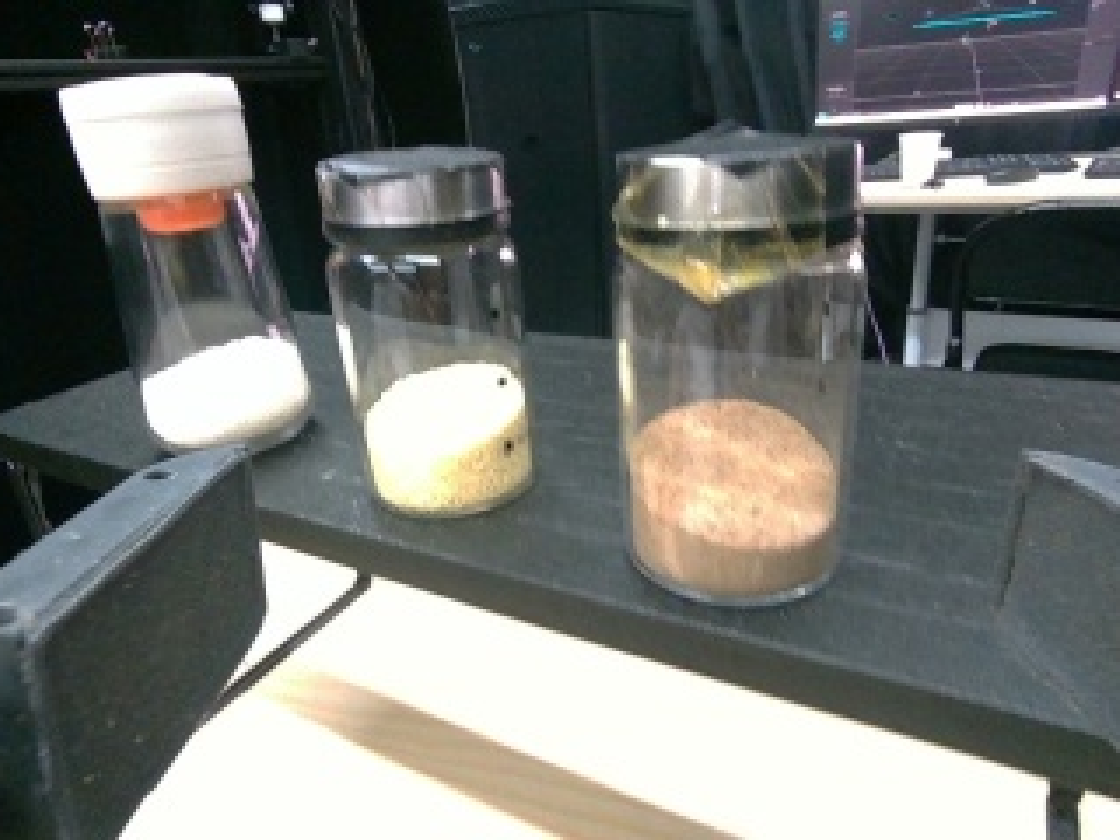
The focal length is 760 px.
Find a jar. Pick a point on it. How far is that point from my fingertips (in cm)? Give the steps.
Where the fingertips would meet: pixel (615, 463), depth ≈ 11.2 cm
Jar: pixel (740, 274), depth ≈ 15.3 cm
Forward = object depth - fingertip depth = 15.3 - 11.2 = 4.1 cm
Right of the fingertips ≈ 2.9 cm
Down from the fingertips ≈ -3.6 cm
Distance = sqrt(forward^2 + right^2 + down^2) = sqrt(4.1^2 + 2.9^2 + (-3.6)^2) = 6.2 cm
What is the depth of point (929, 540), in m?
0.207
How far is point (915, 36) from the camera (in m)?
1.641
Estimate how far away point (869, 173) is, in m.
1.658
